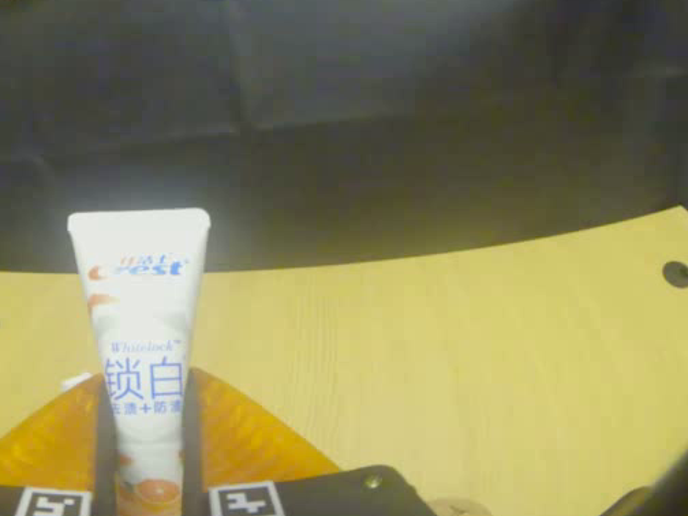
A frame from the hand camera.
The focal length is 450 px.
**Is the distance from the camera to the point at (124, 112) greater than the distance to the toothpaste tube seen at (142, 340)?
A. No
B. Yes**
B

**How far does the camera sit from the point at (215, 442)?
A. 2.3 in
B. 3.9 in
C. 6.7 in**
B

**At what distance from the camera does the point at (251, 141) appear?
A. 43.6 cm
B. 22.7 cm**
A

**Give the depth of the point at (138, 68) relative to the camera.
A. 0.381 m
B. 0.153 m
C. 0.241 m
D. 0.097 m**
A

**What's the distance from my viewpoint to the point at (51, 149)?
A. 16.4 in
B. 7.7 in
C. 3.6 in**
A

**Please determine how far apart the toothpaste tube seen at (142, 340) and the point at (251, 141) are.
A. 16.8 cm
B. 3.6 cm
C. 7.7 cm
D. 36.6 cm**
D

